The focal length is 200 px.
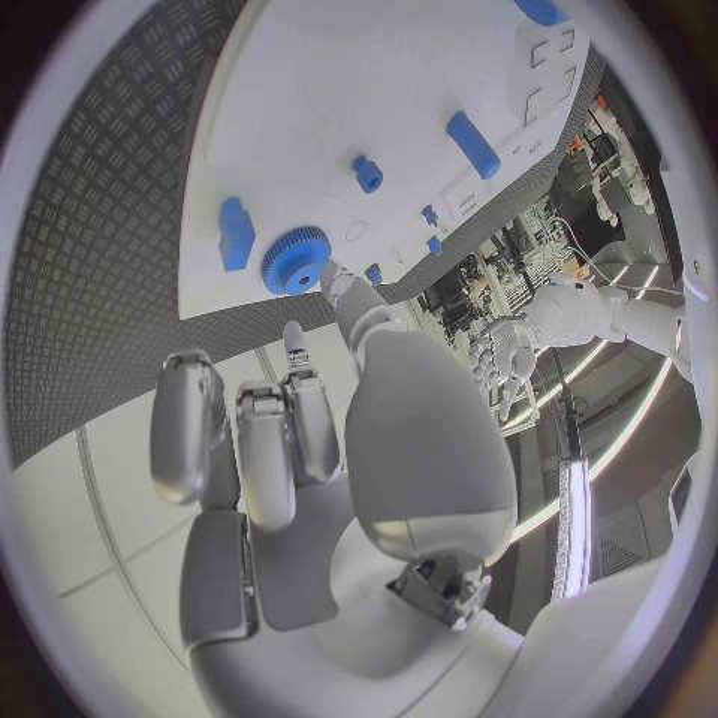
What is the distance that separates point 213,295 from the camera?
0.145 m

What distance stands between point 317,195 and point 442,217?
0.736ft

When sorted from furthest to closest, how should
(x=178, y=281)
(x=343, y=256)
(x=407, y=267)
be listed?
1. (x=407, y=267)
2. (x=343, y=256)
3. (x=178, y=281)

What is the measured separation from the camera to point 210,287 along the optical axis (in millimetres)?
135

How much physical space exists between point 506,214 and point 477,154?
51.2 centimetres

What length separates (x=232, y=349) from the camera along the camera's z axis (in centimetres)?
26.1

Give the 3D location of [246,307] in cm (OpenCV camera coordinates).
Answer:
(-11.5, -4.6, 20.0)

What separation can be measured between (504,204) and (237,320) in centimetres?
55.1

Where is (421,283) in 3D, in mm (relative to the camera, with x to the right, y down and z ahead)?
(223, -197, 613)

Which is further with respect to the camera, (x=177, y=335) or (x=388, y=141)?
(x=177, y=335)

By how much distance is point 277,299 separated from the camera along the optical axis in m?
0.227

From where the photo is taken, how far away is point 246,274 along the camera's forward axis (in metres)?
0.149

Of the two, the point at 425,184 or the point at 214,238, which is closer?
the point at 214,238

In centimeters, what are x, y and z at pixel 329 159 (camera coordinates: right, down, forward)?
(-1.3, -9.3, 9.5)

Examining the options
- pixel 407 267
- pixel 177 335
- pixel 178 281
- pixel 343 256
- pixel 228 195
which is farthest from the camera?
pixel 407 267

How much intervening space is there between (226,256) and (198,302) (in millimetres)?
82

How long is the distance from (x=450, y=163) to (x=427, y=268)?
352mm

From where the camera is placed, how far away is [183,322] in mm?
148

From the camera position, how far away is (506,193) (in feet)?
0.906

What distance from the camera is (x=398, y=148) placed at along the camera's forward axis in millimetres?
111

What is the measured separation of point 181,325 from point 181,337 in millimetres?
19

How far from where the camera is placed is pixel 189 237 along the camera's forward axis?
0.281ft
